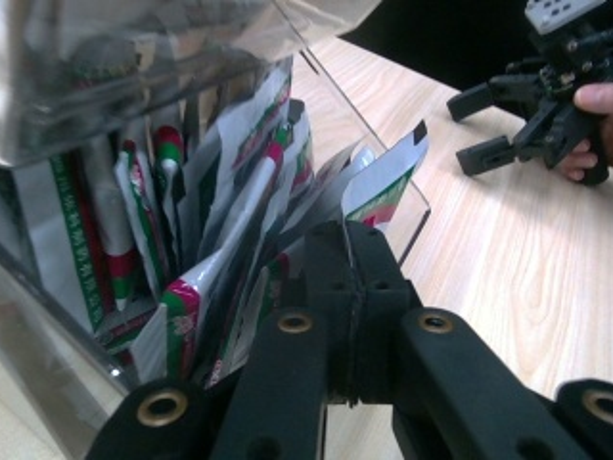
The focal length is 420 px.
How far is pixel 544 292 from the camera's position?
0.27 m

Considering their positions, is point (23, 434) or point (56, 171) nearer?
point (56, 171)

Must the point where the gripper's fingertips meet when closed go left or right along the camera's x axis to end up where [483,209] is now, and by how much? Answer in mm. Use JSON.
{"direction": "right", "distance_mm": 128}

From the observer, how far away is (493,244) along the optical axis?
0.29m

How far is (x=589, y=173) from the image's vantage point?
1.210 feet

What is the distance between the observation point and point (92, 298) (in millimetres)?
119

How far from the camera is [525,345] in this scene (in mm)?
234

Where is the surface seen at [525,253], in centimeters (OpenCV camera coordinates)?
(15.4, 1.7, 29.2)

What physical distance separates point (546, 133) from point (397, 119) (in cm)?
13.1

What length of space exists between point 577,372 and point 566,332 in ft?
0.09

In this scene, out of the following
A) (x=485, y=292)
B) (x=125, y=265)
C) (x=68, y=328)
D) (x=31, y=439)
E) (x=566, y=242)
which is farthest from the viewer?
(x=566, y=242)

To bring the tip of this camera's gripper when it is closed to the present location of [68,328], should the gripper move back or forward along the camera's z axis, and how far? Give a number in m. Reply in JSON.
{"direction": "back", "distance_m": 0.036}

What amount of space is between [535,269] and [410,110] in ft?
0.68

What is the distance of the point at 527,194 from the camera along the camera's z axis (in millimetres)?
349

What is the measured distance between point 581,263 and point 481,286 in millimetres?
97

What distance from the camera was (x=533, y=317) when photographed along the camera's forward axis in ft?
0.82

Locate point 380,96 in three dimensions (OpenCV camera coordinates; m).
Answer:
(0.075, -0.136, 0.425)

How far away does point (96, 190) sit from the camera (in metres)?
0.11

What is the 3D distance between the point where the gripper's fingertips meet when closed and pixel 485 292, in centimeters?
17.9

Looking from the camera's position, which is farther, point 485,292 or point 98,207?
point 485,292

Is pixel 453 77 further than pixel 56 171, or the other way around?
pixel 453 77

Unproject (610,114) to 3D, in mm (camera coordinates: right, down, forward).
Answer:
(223, -85, 306)

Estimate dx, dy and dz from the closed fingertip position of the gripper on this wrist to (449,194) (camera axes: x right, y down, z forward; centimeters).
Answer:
(10.2, -3.5, 20.9)

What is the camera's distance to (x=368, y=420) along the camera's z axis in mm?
185

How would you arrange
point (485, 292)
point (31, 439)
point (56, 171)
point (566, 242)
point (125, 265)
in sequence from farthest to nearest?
point (566, 242) → point (485, 292) → point (31, 439) → point (125, 265) → point (56, 171)

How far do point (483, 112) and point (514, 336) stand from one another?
0.957ft

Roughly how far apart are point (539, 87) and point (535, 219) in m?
0.12
